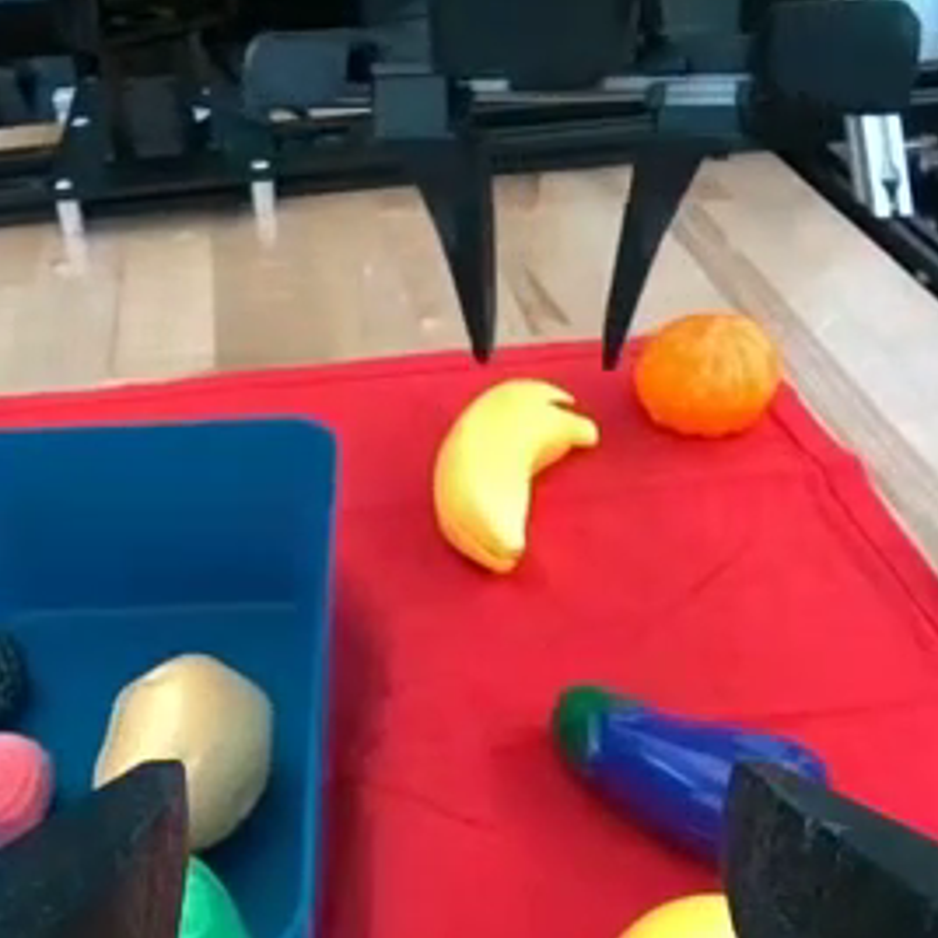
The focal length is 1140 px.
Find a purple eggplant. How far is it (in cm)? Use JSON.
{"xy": [656, 761], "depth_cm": 27.9}
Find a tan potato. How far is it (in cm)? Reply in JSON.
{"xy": [190, 712], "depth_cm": 28.4}
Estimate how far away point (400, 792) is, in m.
0.307
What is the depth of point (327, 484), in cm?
32.9
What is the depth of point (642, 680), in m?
0.334
